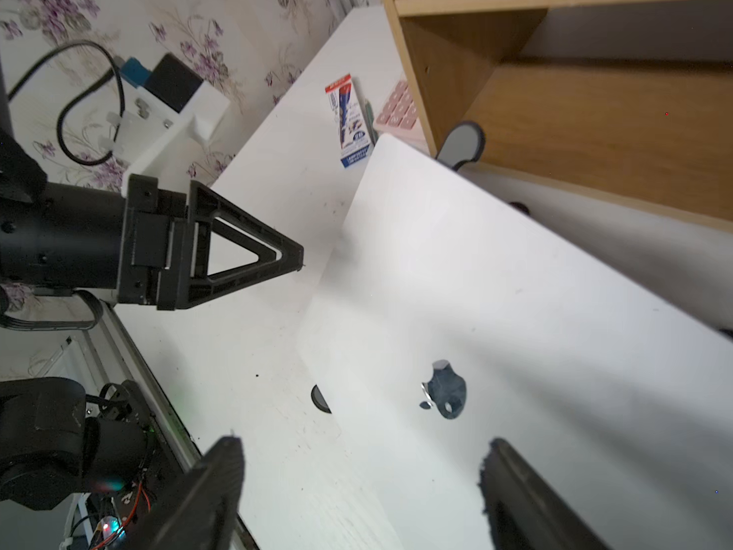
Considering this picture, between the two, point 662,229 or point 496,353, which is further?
point 662,229

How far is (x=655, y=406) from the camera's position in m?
0.15

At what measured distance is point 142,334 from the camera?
0.47 m

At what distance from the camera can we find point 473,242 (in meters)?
0.21

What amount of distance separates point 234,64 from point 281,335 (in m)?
0.50

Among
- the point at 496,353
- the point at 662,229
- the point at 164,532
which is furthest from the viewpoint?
the point at 662,229

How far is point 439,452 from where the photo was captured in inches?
8.62

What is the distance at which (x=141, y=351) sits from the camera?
45.7 cm

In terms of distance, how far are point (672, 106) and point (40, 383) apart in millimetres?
597

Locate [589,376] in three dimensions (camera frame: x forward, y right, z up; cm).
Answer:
(16.4, 10.5, -4.4)

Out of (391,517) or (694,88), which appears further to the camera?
(694,88)

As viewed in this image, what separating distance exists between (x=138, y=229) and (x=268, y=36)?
60.6 centimetres

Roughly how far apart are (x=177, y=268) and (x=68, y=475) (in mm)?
242

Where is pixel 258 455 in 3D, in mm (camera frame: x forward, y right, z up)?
(322, -104, -160)

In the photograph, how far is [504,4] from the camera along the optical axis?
209mm

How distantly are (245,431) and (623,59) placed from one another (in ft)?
1.67

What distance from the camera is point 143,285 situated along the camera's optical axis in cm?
17.5

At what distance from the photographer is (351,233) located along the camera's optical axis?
11.47 inches

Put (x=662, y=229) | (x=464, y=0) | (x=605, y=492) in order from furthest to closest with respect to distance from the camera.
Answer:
1. (x=662, y=229)
2. (x=464, y=0)
3. (x=605, y=492)

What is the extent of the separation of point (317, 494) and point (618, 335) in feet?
0.82

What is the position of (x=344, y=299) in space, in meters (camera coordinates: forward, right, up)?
(0.294, -0.020, -0.019)

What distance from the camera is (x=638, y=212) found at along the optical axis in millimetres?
285

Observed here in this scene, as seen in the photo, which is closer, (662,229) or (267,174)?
(662,229)
